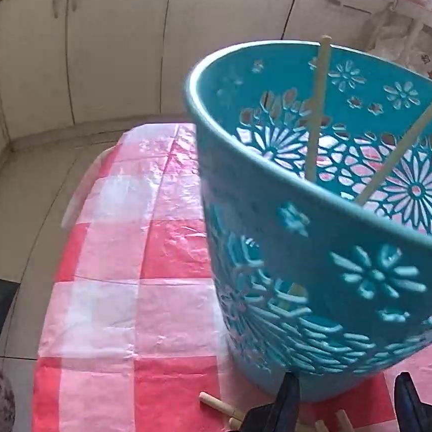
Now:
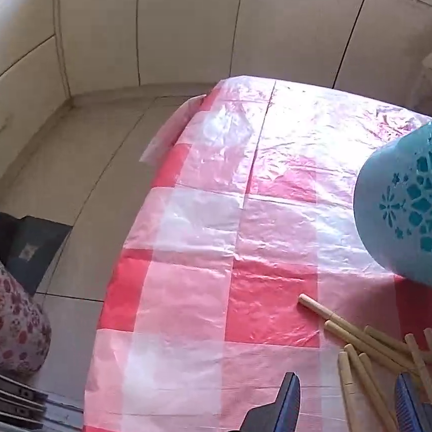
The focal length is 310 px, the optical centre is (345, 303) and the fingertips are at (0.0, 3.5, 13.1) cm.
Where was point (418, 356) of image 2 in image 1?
out of view
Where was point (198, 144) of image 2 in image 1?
[96, 223]
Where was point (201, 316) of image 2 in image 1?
[113, 426]
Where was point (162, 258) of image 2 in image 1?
[71, 365]
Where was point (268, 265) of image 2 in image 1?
[167, 362]
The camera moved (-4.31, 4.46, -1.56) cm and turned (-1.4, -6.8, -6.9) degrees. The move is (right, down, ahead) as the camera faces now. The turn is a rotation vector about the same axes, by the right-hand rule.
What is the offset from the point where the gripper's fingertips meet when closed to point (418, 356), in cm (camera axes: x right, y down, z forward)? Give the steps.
Match in image 1: out of view, so can't triangulate
Depth by eye ≈ 18.8 cm
Right of the camera ≈ 4.6 cm
Down from the camera ≈ 3.3 cm
From the fingertips = (right, down, depth) - fingertips = (4.6, 3.3, 18.8) - (0.0, 3.5, 13.1) = (4.6, -0.2, 5.7) cm
Between the fingers? no
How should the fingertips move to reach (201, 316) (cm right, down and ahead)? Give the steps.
Match in image 1: (113, 426)
Lens distortion: too large to triangulate
Depth by eye ≈ 16.5 cm
Right of the camera ≈ -8.3 cm
Down from the camera ≈ 0.8 cm
From the fingertips = (right, down, depth) - fingertips = (-8.3, 0.8, 16.5) - (0.0, 3.5, 13.1) = (-8.3, -2.7, 3.4) cm
Between the fingers? no
